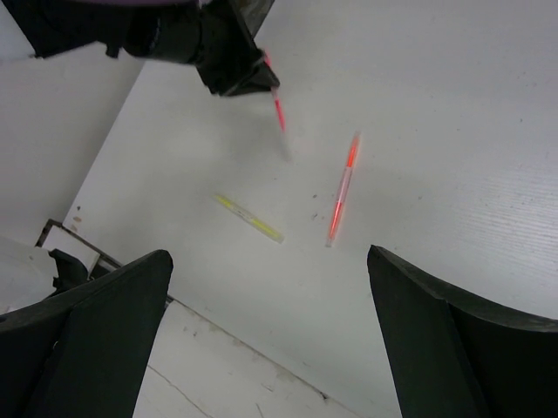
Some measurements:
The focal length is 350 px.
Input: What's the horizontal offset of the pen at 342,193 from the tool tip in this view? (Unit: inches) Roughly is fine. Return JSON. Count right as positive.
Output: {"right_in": 3}
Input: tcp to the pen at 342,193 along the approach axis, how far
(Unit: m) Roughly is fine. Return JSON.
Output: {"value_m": 0.21}
